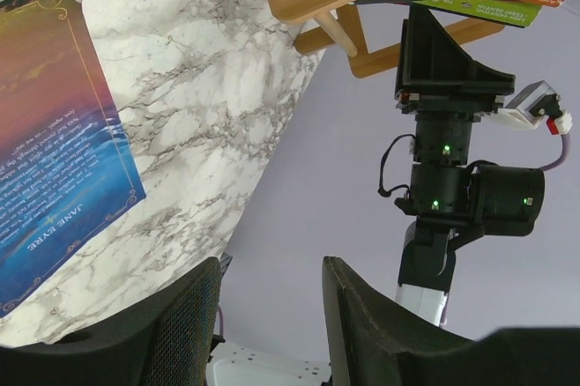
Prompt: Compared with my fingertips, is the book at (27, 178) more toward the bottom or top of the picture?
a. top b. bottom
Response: a

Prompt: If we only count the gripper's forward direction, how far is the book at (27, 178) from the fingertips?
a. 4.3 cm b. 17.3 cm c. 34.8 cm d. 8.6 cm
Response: d

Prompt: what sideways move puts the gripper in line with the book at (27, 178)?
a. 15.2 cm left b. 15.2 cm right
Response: a

